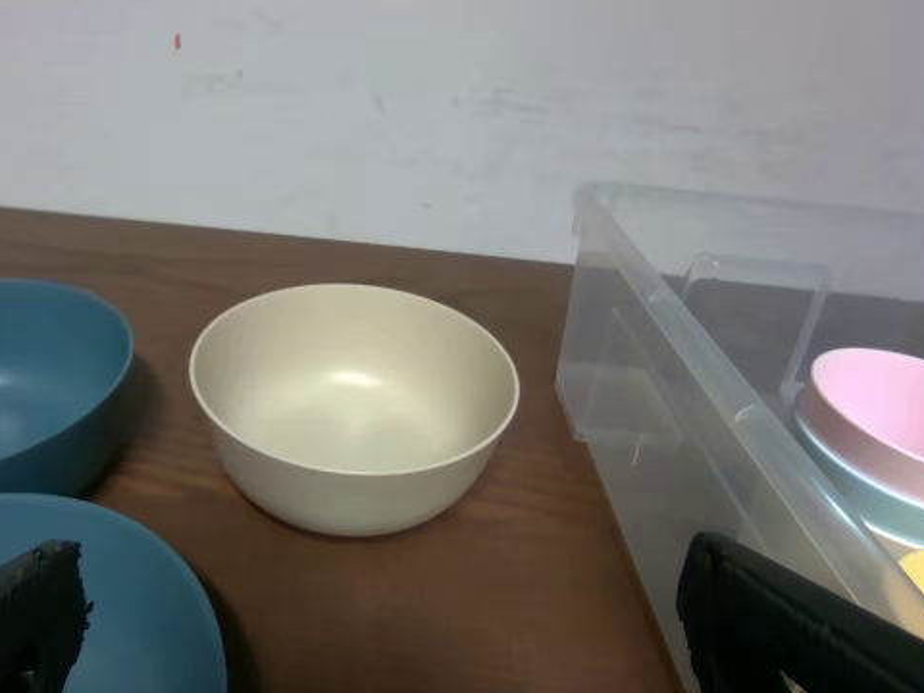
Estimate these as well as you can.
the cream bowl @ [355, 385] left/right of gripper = Left
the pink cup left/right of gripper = Right
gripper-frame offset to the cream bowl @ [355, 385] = 0.010 m left, 0.125 m down, 0.277 m forward
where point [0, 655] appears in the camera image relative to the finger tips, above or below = Below
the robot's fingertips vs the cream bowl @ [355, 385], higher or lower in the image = Lower
